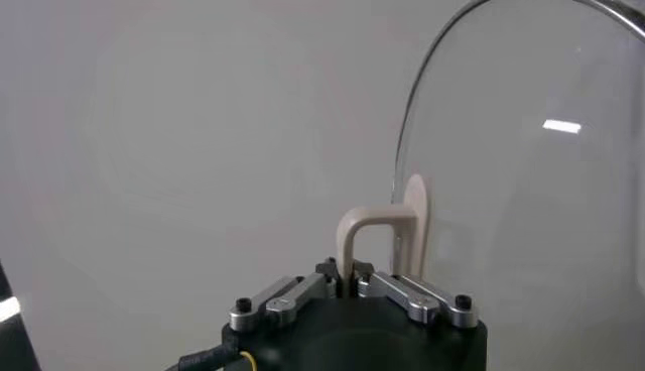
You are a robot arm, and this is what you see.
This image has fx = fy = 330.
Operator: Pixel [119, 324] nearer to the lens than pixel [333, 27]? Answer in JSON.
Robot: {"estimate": false}
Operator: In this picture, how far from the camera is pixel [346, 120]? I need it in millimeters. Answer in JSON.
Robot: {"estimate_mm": 576}
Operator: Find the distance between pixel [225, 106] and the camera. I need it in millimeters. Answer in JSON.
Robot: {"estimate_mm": 628}
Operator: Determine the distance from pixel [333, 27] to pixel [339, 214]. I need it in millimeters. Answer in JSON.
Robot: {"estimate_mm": 320}
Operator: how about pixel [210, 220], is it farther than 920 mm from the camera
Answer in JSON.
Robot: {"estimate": false}
